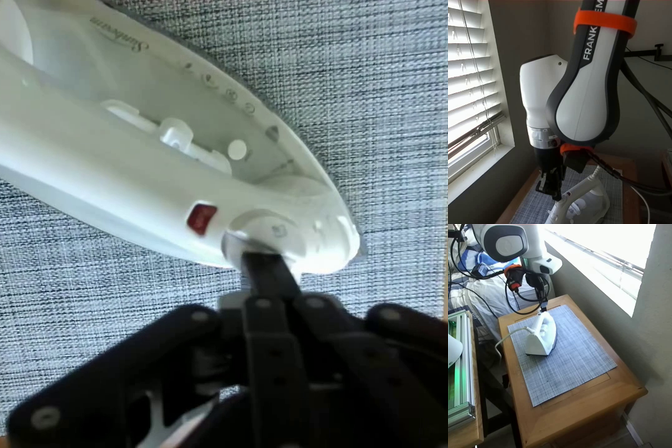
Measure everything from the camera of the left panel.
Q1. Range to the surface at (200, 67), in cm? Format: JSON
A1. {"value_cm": 22.3}

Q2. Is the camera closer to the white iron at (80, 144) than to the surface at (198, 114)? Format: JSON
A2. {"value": true}

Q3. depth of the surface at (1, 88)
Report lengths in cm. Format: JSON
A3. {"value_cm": 13.7}

